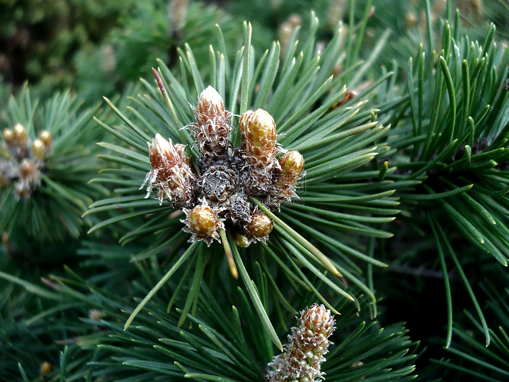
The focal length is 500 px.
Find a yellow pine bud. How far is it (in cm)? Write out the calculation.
Position in the image: (211, 124)
Edge pixels: (209, 86), (213, 156)
Span in the image = √((213 - 209)² + (156 - 86)²) = 70 px
True span ≈ 1.6 cm
Distance from the camera = focal length · true span / span in the image = 500 · 1.6 / 70 = 11.4 cm
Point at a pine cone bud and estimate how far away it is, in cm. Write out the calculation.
Position in the image: (169, 173)
Edge pixels: (157, 134), (180, 207)
Span in the image = √((180 - 157)² + (207 - 134)²) = 77 px
True span ≈ 1.7 cm
Distance from the camera = focal length · true span / span in the image = 500 · 1.7 / 77 = 11.0 cm
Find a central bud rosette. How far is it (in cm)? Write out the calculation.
Position in the image: (225, 173)
Edge pixels: (151, 166), (298, 179)
Span in the image = √((298 - 151)² + (179 - 166)²) = 148 px
True span ≈ 3.4 cm
Distance from the camera = focal length · true span / span in the image = 500 · 3.4 / 148 = 11.5 cm
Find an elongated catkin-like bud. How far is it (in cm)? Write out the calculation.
Position in the image: (304, 348)
Edge pixels: (285, 381), (327, 309)
Span in the image = √((327 - 285)² + (381 - 309)²) = 83 px
True span ≈ 2.0 cm
Distance from the camera = focal length · true span / span in the image = 500 · 2.0 / 83 = 12.0 cm
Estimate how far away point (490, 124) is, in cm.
13.0
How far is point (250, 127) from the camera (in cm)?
10.8
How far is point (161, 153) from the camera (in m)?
0.107
